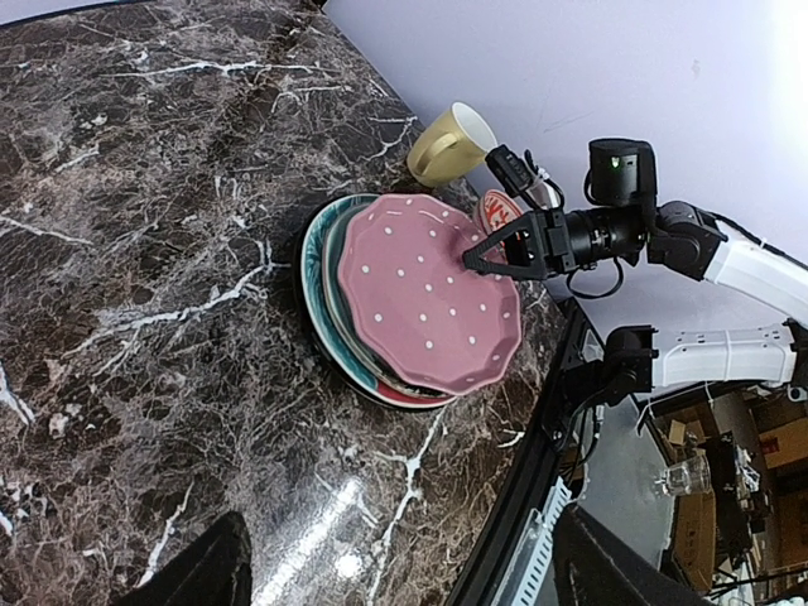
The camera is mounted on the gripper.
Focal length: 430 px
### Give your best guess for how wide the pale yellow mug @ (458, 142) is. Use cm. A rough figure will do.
7

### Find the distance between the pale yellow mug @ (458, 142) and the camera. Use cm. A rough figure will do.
48

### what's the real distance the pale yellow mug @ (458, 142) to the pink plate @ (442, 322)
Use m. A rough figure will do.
0.23

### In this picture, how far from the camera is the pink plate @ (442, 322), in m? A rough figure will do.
0.39

